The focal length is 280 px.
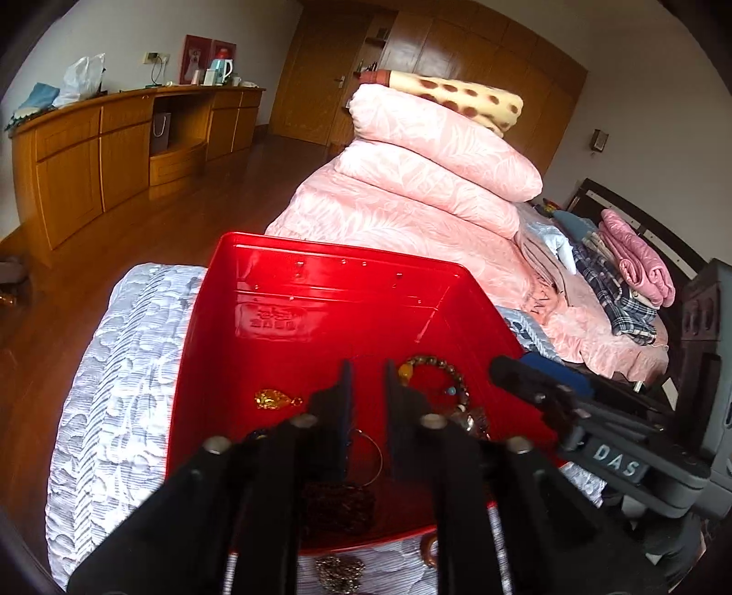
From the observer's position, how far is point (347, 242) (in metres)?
0.66

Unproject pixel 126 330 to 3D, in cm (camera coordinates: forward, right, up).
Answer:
(17.7, -21.0, -2.6)

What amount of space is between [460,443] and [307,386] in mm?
162

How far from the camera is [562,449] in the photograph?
0.08 m

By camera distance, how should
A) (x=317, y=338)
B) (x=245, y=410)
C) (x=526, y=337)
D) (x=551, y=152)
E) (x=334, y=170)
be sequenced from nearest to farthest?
(x=245, y=410), (x=317, y=338), (x=526, y=337), (x=334, y=170), (x=551, y=152)

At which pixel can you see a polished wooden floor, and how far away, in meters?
[137, 238], 0.988 meters

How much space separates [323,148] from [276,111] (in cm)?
93.0

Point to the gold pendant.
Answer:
(275,399)

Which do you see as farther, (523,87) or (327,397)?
(523,87)

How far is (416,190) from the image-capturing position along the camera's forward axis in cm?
79.5

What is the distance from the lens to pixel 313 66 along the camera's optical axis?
8.770 feet

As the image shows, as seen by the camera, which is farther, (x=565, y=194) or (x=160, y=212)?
(x=565, y=194)

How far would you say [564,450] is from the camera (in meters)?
0.08

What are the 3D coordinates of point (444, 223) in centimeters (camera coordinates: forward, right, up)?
(78.2, 22.2, 22.7)

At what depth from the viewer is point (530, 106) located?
90.80 inches

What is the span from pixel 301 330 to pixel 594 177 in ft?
10.08

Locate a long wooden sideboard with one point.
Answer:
(114, 146)

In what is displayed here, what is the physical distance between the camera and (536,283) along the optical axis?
2.389ft

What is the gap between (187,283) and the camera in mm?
243

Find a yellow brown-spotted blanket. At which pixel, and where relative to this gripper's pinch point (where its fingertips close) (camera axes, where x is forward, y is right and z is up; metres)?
[462, 99], offset (0.533, 0.290, 0.652)

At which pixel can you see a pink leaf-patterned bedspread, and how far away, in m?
(412, 219), 0.725 m

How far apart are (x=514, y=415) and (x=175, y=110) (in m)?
2.24
